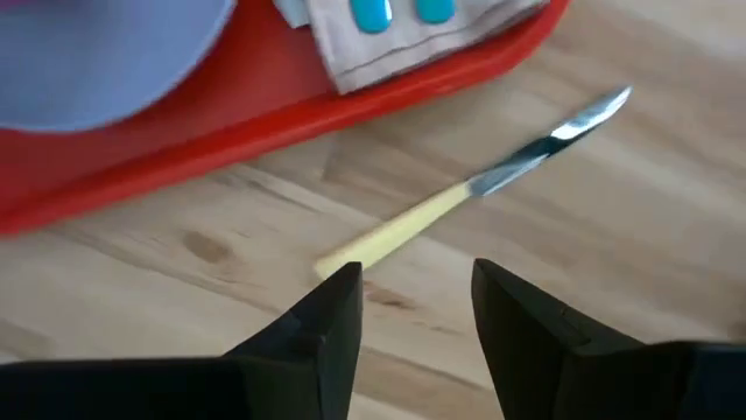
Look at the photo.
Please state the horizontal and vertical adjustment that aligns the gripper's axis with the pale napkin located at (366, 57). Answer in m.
Aligning the claw with the pale napkin located at (366, 57) in gripper coordinates takes 0.019 meters to the left and 0.062 meters up.
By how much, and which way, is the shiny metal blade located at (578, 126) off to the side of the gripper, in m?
About 0.108 meters to the right, I think.
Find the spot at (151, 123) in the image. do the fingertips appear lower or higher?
In the image, the fingertips appear lower than the spot at (151, 123).
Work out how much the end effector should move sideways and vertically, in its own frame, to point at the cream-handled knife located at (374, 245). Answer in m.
In the tool frame, pointing the fingers straight at the cream-handled knife located at (374, 245) calls for a shift of 0.015 meters to the left and 0.053 meters down.
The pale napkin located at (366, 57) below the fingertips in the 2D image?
Nope.
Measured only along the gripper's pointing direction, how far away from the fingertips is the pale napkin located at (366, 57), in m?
The pale napkin located at (366, 57) is 0.123 meters ahead.
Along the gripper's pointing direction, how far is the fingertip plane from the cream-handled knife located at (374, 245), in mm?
That'd be 129 millimeters.
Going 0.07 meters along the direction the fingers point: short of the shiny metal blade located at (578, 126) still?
yep
